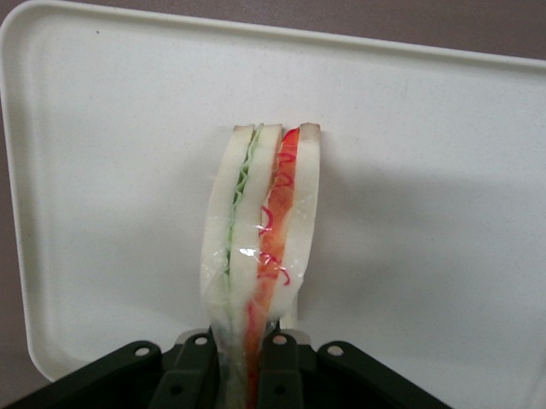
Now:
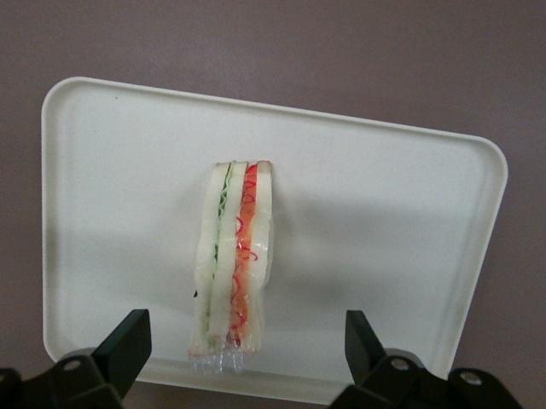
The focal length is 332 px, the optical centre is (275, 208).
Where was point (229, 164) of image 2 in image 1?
[253, 127]
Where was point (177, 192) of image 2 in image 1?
[185, 166]
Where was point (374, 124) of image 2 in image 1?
[474, 61]
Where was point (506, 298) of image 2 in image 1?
out of view
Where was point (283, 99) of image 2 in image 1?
[335, 25]
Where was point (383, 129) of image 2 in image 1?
[487, 69]
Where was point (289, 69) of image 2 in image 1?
out of view
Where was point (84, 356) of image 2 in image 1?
on the gripper
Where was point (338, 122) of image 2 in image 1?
[417, 59]
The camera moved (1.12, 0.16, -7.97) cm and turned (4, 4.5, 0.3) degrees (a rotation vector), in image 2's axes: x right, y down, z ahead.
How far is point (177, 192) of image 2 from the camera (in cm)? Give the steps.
Same point in image 1: (185, 166)
Lens distortion: small
With the camera's turn undone = (185, 166) rotated by (-4, -4.5, -0.3) degrees = (157, 189)
Parallax in x = 157 − 177 = -20 px
Pixels from centre = 157 − 275 = -118 px
Depth = (focal length × move right − pixels from centre × move ahead) / parallax = (332 × 1.12 − (-118) × (-7.97)) / (-20) = (371.84 − 940.46) / (-20) = -568.62 / (-20) = 28.4 cm
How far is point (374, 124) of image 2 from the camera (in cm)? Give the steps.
Same point in image 1: (474, 61)
Lens distortion: small
With the camera's turn undone = (474, 61) rotated by (-4, -4.5, -0.3) degrees = (435, 92)
Parallax in x = 435 − 374 = 61 px
Pixels from centre = 435 − 275 = 160 px
Depth = (focal length × move right − pixels from centre × move ahead) / parallax = (332 × 1.12 − 160 × (-7.97)) / 61 = (371.84 − (-1275.2)) / 61 = 1647.04 / 61 = 27.0 cm
